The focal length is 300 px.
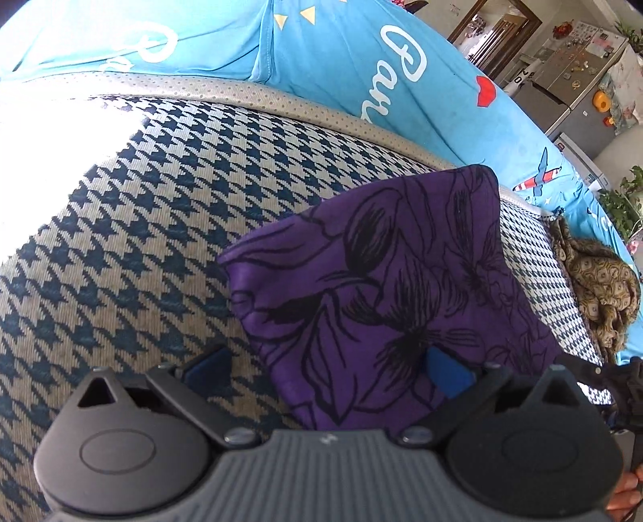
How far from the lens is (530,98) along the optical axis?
1.602 metres

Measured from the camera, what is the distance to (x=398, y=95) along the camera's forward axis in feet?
1.252

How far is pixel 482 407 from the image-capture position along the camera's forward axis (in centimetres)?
6.8

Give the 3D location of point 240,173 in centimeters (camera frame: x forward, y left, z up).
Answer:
(22.5, 7.1, 8.4)

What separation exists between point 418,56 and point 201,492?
1.622 feet

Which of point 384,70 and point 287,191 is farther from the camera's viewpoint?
point 384,70

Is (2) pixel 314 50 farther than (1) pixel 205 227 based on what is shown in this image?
Yes

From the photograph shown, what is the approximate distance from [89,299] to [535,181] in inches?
31.43

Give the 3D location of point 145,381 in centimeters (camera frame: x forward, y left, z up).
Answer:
(8.0, 5.9, -3.4)

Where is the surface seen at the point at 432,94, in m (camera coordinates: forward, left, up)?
(0.389, -0.165, 0.289)

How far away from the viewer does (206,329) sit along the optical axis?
15.7cm

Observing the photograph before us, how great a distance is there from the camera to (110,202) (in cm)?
15.9

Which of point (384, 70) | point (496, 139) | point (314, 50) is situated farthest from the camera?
point (496, 139)

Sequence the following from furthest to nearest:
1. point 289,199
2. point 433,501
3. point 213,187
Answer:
point 289,199
point 213,187
point 433,501

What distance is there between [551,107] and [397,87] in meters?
1.988

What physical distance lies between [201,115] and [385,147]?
0.780ft

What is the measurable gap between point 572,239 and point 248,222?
71.2 cm

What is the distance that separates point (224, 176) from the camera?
0.709 feet

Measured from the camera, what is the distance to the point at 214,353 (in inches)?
4.61

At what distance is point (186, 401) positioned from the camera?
69mm

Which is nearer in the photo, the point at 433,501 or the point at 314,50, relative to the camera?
the point at 433,501

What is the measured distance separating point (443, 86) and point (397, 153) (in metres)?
0.159

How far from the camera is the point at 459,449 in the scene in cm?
5.0
